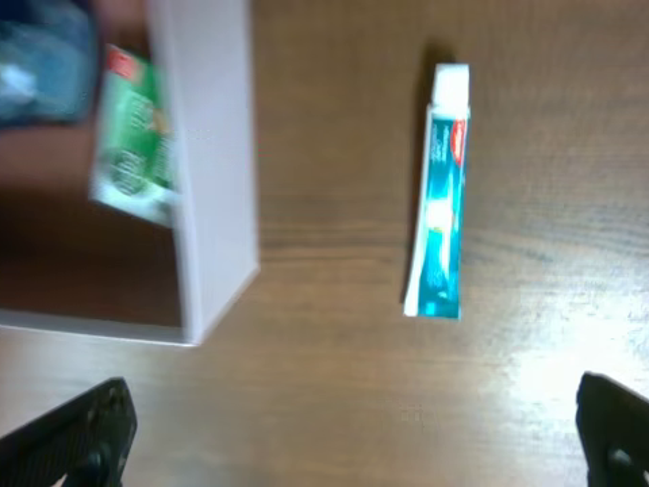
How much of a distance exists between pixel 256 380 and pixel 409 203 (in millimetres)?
172

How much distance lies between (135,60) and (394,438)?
0.968 ft

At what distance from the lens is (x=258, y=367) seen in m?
0.317

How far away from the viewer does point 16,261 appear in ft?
0.981

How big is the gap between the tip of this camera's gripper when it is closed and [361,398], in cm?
23.1

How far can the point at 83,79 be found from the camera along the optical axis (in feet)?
0.812

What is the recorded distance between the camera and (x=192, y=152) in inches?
7.24

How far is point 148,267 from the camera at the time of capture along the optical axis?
0.971 feet

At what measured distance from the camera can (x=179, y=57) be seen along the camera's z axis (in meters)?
0.167

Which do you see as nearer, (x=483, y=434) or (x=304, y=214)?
(x=304, y=214)

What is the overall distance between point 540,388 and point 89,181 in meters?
0.323

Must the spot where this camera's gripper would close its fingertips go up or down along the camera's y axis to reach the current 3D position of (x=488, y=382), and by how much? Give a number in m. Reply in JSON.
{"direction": "down", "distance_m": 0.059}

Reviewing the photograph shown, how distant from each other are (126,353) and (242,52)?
0.235m

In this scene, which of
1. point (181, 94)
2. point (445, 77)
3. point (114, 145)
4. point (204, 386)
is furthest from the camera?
point (204, 386)

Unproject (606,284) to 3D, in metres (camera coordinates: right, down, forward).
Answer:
(0.168, 0.025, 0.252)

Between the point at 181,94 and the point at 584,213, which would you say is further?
the point at 584,213

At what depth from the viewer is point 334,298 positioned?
28.7 centimetres

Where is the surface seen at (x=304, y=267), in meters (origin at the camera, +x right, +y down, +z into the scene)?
(-0.012, 0.015, 0.282)

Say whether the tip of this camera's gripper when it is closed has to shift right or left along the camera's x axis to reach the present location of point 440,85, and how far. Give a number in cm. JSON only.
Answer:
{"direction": "right", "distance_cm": 5.4}

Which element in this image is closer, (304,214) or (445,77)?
(445,77)

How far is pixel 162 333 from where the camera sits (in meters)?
0.211

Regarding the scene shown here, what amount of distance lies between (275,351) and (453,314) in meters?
0.126

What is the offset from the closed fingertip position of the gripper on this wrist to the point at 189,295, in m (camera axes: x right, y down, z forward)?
(-0.064, -0.011, 0.105)

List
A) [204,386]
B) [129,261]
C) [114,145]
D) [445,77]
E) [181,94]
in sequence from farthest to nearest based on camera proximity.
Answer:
1. [204,386]
2. [129,261]
3. [114,145]
4. [445,77]
5. [181,94]

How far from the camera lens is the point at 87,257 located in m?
0.303

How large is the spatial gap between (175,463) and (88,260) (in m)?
0.187

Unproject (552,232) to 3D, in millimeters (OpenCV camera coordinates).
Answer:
(131, -7, 246)
